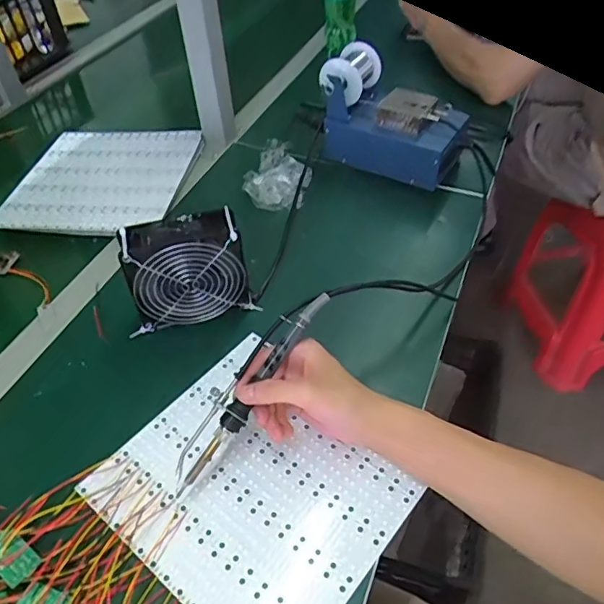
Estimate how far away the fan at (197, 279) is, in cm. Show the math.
Opposite edges: (126, 282), (243, 257)
Physical span: about 12.7 cm
Apparent span = sqrt((243 - 126)^2 + (282 - 257)^2) = 120 px
Focal length: about 540 px
Distance from the camera = focal length * physical span / apparent span = 540 * 12.7 / 120 = 57.1 cm
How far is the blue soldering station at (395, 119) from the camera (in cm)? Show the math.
Opposite edges: (319, 72), (452, 167)
Physical span: about 22.7 cm
Apparent span = sqrt((452 - 319)^2 + (167 - 72)^2) = 163 px
Distance from the camera = focal length * physical span / apparent span = 540 * 22.7 / 163 = 75.2 cm
